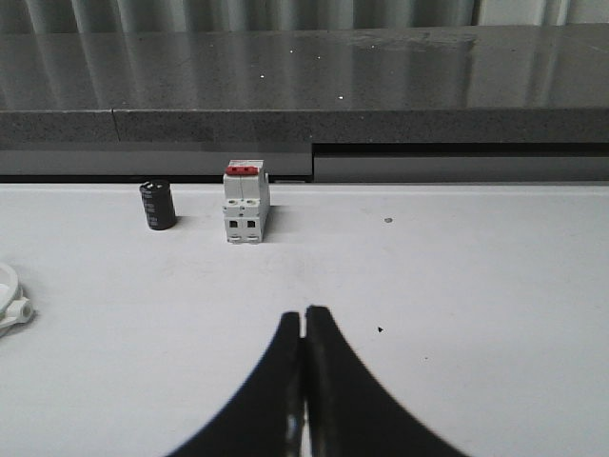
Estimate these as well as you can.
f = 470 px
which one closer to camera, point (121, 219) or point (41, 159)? Point (121, 219).
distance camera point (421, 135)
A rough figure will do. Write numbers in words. Five hundred thirty-two millimetres.
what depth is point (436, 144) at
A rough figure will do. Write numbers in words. Five hundred sixty-two millimetres.
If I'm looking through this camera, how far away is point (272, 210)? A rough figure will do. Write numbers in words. Five hundred twenty-nine millimetres.
